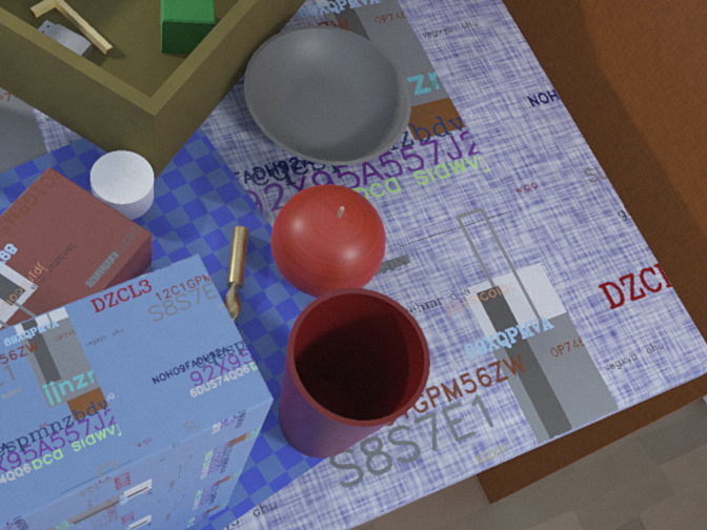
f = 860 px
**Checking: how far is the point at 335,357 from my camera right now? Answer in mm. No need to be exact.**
It's 504 mm away.

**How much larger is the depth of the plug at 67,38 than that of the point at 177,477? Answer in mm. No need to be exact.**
255 mm.

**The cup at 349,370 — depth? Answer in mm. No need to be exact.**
Estimated at 513 mm.

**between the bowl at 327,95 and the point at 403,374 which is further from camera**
The bowl at 327,95 is the more distant one.

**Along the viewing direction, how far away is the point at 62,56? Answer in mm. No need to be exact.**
The depth is 510 mm.

